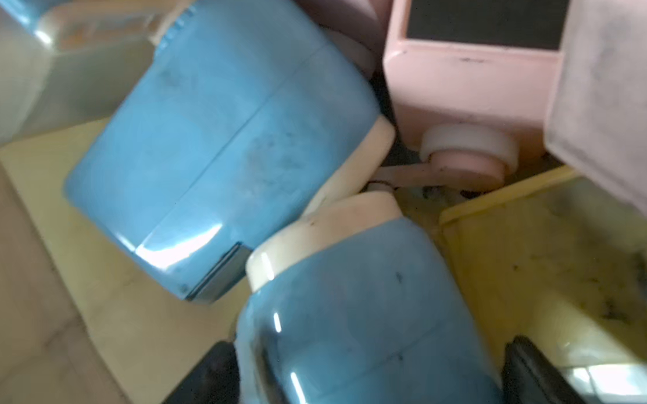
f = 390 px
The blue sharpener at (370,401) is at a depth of 0.085 m.
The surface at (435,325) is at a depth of 0.093 m.
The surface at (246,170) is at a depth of 0.102 m.
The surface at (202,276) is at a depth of 0.115 m.
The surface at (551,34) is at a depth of 0.084 m.
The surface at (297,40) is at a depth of 0.102 m.
